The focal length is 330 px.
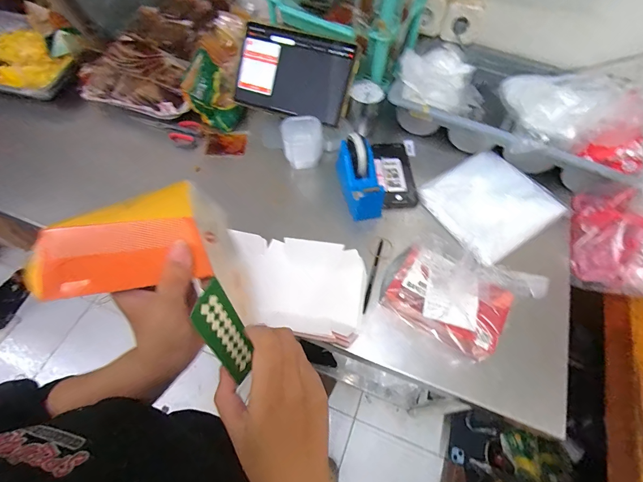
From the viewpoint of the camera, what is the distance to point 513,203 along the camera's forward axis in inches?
25.50

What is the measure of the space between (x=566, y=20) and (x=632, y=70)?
0.185m

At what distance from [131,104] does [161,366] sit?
73.2 cm

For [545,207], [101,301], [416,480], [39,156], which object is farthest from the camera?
[101,301]

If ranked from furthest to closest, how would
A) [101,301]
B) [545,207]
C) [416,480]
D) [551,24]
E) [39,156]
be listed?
1. [101,301]
2. [416,480]
3. [39,156]
4. [551,24]
5. [545,207]

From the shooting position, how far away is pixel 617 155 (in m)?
0.656

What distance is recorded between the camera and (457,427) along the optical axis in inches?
43.42

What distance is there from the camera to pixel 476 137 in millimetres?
717

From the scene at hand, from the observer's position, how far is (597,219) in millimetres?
637

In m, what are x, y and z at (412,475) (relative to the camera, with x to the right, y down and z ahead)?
(0.320, 0.827, 1.174)

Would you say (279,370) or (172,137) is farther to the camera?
(172,137)

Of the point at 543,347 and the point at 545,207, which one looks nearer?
the point at 543,347

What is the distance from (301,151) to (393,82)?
0.279m

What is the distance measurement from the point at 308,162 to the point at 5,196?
1.162 metres

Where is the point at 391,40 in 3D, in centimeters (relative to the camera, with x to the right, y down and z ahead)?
(14.3, -41.0, 68.1)

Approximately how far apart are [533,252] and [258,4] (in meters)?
1.056

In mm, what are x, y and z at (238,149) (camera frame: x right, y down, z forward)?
(-192, -210, 766)

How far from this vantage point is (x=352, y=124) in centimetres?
73.9

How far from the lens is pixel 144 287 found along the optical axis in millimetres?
235

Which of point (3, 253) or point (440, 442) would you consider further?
point (3, 253)

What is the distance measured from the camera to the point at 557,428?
48.9 centimetres

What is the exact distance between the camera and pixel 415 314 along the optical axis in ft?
1.693

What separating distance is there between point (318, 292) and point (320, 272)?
0.035 m
